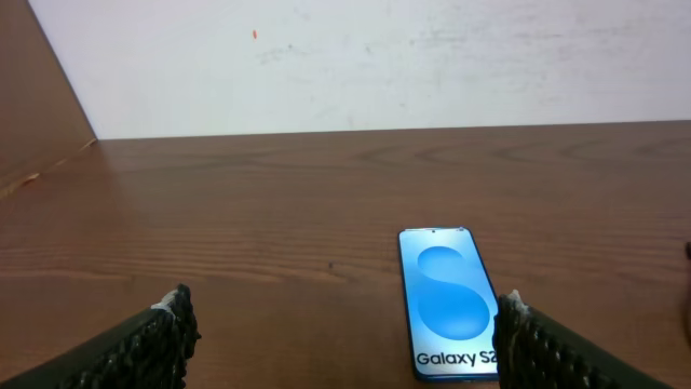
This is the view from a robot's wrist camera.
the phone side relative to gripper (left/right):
Right
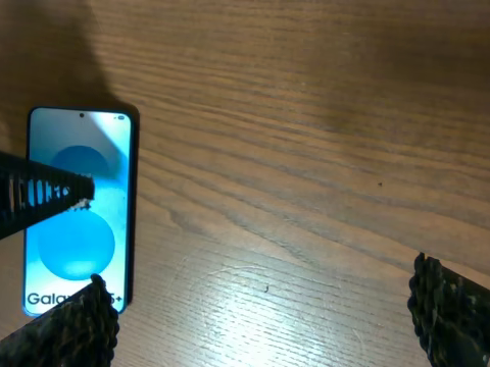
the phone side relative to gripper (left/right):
Left
